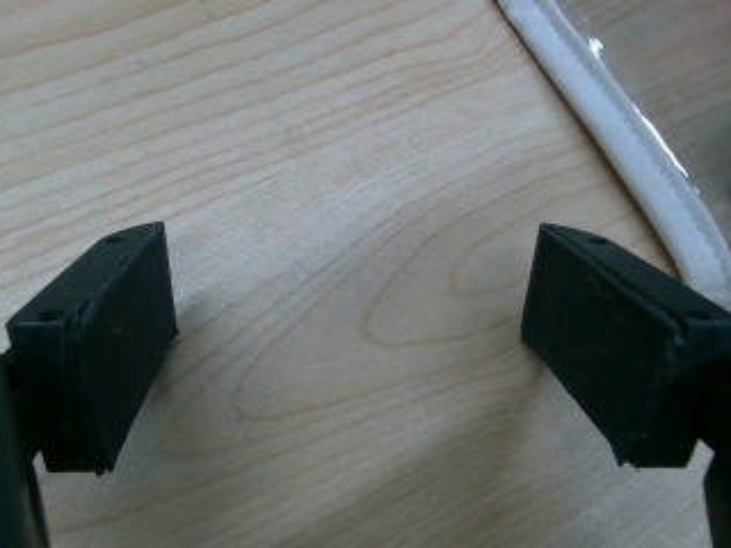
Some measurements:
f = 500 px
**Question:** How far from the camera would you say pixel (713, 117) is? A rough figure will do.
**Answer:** About 139 mm.

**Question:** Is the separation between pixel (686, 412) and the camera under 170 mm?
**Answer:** Yes.

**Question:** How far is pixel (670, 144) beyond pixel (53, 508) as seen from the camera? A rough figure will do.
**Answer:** About 49 mm.

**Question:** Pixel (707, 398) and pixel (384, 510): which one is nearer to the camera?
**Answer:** Pixel (707, 398).

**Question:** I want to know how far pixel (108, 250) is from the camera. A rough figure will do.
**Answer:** About 78 mm.

